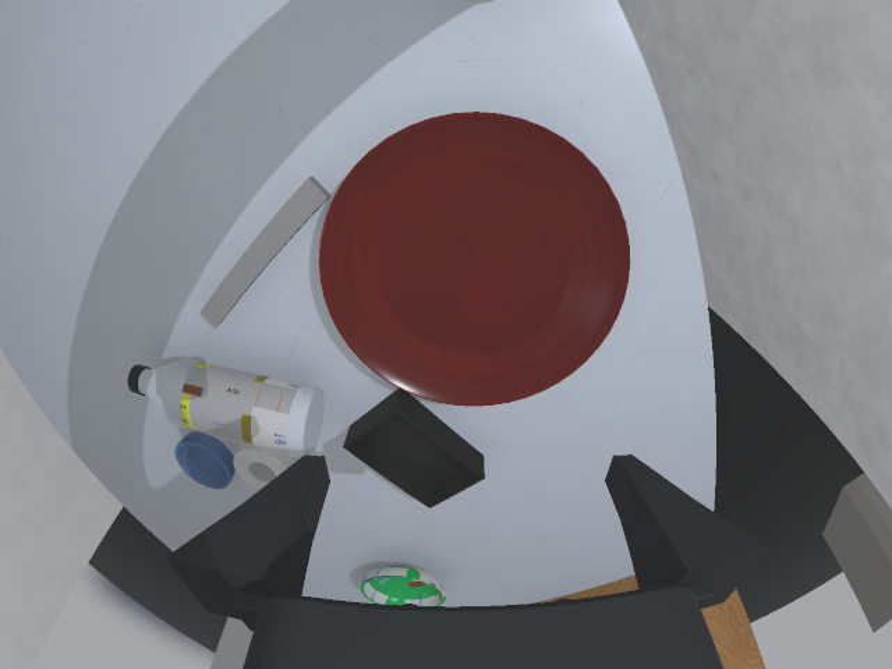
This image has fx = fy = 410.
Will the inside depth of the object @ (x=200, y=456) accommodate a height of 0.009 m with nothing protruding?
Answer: Yes
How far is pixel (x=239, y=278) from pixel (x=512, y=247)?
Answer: Approx. 0.221 m
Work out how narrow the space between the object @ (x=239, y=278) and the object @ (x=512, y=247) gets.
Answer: Approx. 0.014 m
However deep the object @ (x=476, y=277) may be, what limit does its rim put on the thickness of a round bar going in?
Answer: Approx. 0.227 m
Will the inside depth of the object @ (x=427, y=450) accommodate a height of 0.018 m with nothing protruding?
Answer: Yes
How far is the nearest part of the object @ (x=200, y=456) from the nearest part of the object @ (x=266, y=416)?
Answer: Approx. 0.053 m
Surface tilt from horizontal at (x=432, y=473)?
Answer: Approx. 0°
